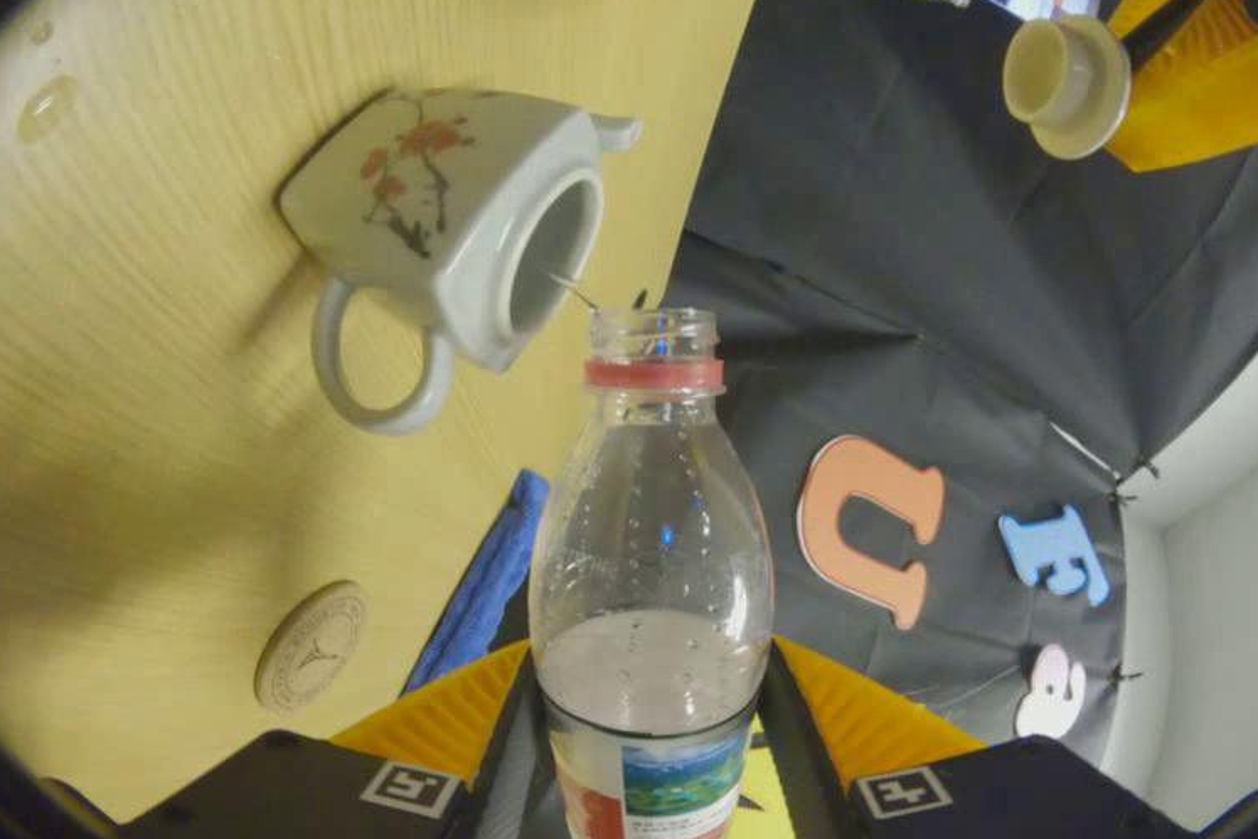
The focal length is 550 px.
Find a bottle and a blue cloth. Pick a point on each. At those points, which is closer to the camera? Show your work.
Bottle: pixel (652, 609), depth ≈ 10.5 cm
Blue cloth: pixel (489, 575), depth ≈ 46.9 cm
Compare the depths: 10.5 < 46.9
Answer: bottle
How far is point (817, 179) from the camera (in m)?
0.711
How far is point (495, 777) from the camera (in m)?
0.079
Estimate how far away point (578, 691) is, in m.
0.108
